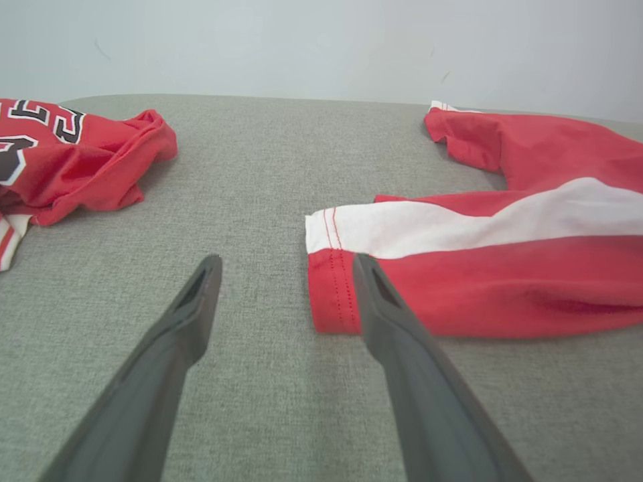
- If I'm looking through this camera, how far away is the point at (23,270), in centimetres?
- 16.4 centimetres
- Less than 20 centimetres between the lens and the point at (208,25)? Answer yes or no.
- No
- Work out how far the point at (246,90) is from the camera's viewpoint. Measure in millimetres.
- 572 millimetres
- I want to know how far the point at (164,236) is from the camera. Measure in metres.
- 0.194 metres
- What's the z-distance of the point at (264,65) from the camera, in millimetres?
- 553 millimetres
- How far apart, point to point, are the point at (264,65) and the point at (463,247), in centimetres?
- 50.8 centimetres
